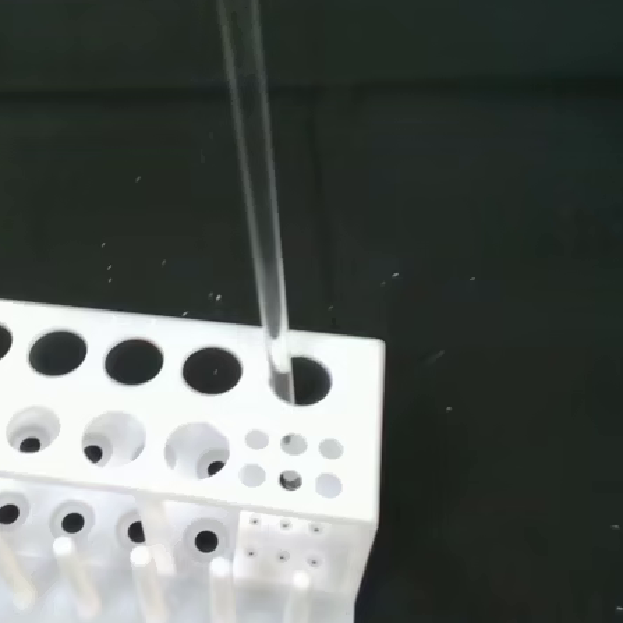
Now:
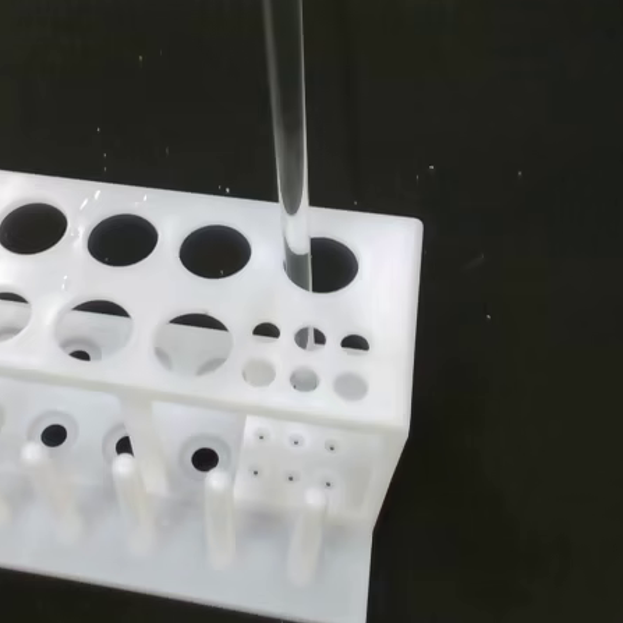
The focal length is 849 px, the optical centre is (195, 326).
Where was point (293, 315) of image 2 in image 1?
[279, 424]
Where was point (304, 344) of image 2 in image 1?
[289, 449]
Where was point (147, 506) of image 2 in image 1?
[159, 588]
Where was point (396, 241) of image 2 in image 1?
[363, 359]
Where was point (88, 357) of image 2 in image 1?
[101, 452]
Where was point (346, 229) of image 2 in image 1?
[320, 349]
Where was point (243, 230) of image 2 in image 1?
[234, 351]
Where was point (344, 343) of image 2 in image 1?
[322, 447]
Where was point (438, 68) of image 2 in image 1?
[399, 182]
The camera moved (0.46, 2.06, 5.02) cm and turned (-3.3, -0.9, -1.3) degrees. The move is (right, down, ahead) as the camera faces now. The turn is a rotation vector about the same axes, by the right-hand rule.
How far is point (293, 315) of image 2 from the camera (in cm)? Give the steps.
Same point in image 1: (279, 424)
Lens distortion: small
With the camera's turn undone = (279, 424) rotated by (3.3, 0.9, 1.3) degrees = (290, 377)
Shift in y = 377 − 315 = 62 px
Pixels from centre = 377 − 326 = 51 px
Depth = (focal length × move down − pixels from centre × move ahead) ÷ shift = (849 × 2.06 − 51 × 5.02) ÷ 62 = (1748.94 − 256.02) ÷ 62 = 1492.92 ÷ 62 = 24.1 cm
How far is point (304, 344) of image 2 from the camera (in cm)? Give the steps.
Same point in image 1: (289, 449)
Lens distortion: small
With the camera's turn undone = (289, 449) rotated by (3.3, 0.9, 1.3) degrees = (300, 402)
Shift in y = 402 − 344 = 58 px
Pixels from centre = 402 − 326 = 76 px
Depth = (focal length × move down − pixels from centre × move ahead) ÷ shift = (849 × 2.06 − 76 × 5.02) ÷ 58 = (1748.94 − 381.52) ÷ 58 = 1367.42 ÷ 58 = 23.6 cm
